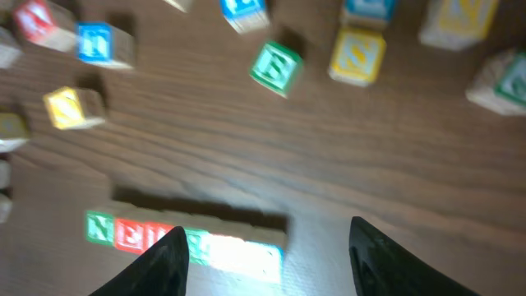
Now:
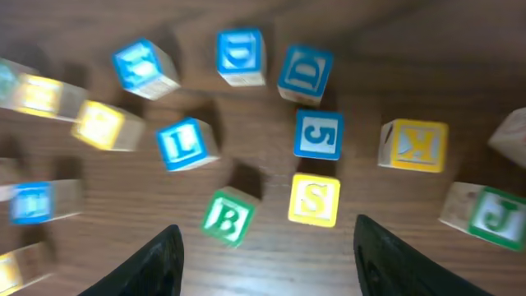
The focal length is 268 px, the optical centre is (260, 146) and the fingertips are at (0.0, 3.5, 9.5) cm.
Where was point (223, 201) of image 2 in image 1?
[273, 50]
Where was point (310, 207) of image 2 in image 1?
[353, 62]
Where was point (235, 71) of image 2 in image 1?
out of view
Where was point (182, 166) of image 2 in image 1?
[240, 17]
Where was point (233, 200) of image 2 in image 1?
[283, 50]
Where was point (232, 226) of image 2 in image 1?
[279, 74]
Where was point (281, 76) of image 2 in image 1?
out of view
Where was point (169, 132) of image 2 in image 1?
out of view
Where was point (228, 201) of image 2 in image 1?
[277, 51]
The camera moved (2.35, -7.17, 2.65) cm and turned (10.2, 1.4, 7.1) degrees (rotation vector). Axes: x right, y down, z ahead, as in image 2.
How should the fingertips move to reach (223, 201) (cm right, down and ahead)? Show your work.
In image 1: (273, 50)
Lens distortion: small
Without the rotation = (273, 50) rotated by (-10.2, -1.4, -7.1) degrees = (257, 101)
Shift in y = 101 - 201 = -100 px
Pixels from centre = 101 - 146 = -45 px
Depth = (focal length * move down - pixels from centre * move ahead) / shift = (268 * (-7.17) - (-45) * 2.65) / (-100) = (-1921.56 - (-119.25)) / (-100) = -1802.31 / (-100) = 18.0 cm
Right of the camera = (x - centre x) * depth / focal length = (223 - 260) * 18.0 / 268 = -2.5 cm
Down from the camera = (y - centre y) * depth / focal length = (201 - 146) * 18.0 / 268 = 3.7 cm
From the fingertips = (right, down, depth) - fingertips = (-2.5, 3.7, 18.0) - (0.0, 3.5, 9.5) = (-2.5, 0.2, 8.5) cm
If I closed now, would that point be between the fingertips? no
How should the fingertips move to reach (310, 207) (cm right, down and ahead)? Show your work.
In image 1: (353, 62)
Lens distortion: small
Without the rotation = (353, 62) rotated by (-10.2, -1.4, -7.1) degrees = (334, 103)
Shift in y = 103 - 207 = -104 px
Pixels from centre = 103 - 146 = -43 px
Depth = (focal length * move down - pixels from centre * move ahead) / shift = (268 * (-7.17) - (-43) * 2.65) / (-104) = (-1921.56 - (-113.95)) / (-104) = -1807.61 / (-104) = 17.4 cm
Right of the camera = (x - centre x) * depth / focal length = (310 - 260) * 17.4 / 268 = 3.2 cm
Down from the camera = (y - centre y) * depth / focal length = (207 - 146) * 17.4 / 268 = 4.0 cm
From the fingertips = (right, down, depth) - fingertips = (3.2, 4.0, 17.4) - (0.0, 3.5, 9.5) = (3.2, 0.5, 7.9) cm
If I closed now, would that point be between the fingertips? no
